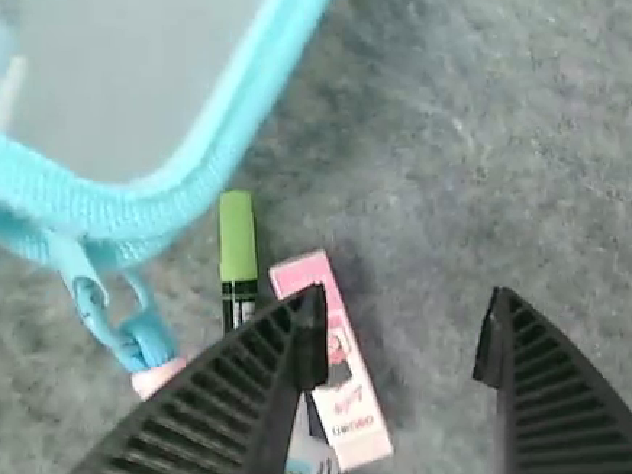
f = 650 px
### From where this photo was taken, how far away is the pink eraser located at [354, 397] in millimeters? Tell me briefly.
Around 180 millimeters.

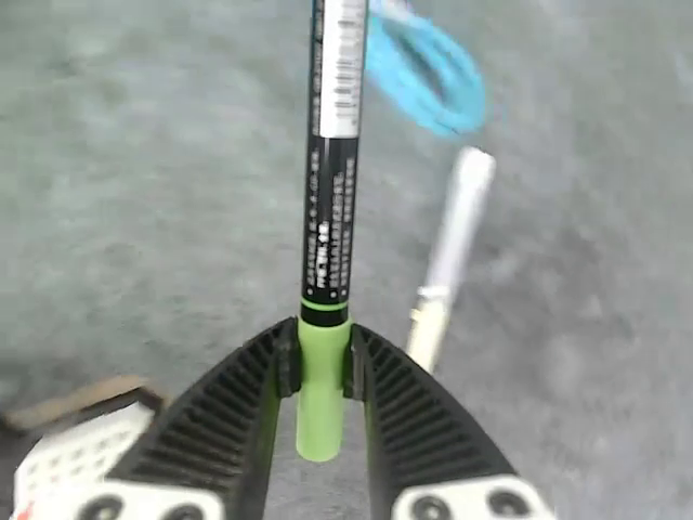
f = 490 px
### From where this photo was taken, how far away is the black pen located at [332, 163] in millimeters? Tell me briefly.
Around 108 millimeters.

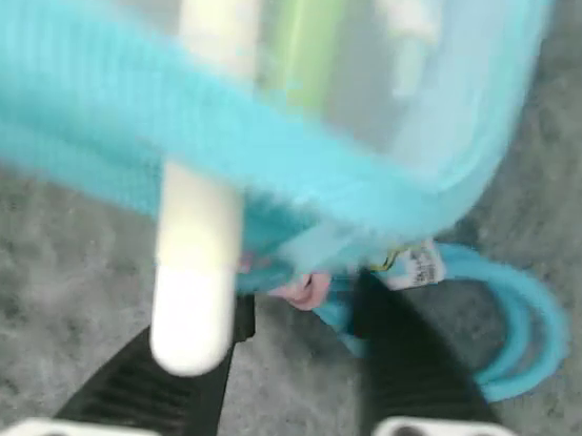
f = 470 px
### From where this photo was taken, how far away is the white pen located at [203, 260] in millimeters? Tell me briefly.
Around 70 millimeters.

